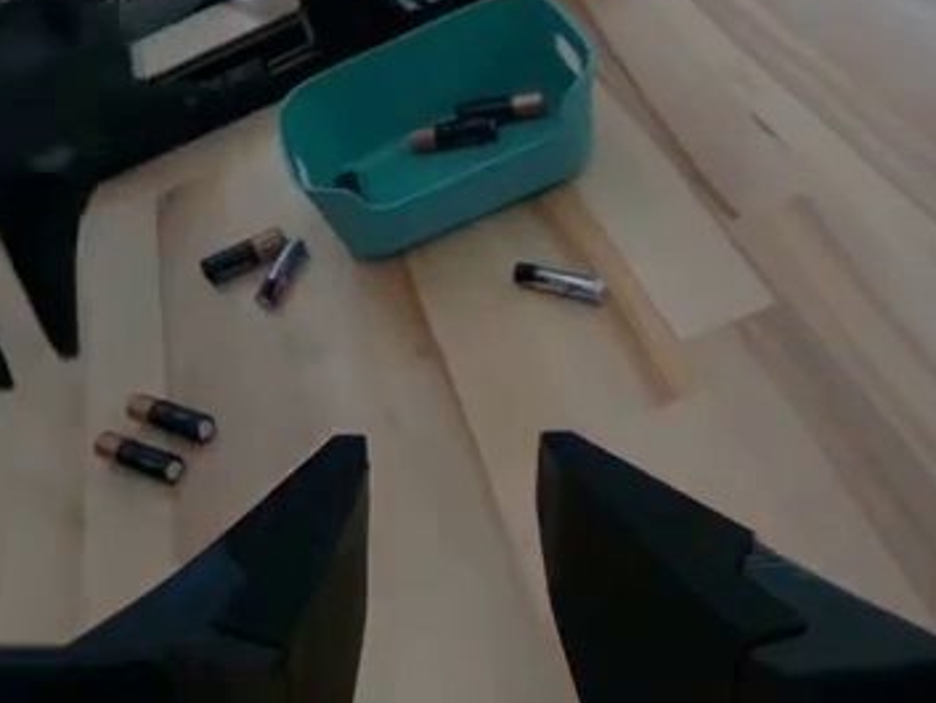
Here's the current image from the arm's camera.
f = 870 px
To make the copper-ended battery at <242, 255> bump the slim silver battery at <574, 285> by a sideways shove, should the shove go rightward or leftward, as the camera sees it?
rightward

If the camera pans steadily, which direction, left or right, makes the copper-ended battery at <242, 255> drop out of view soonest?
right

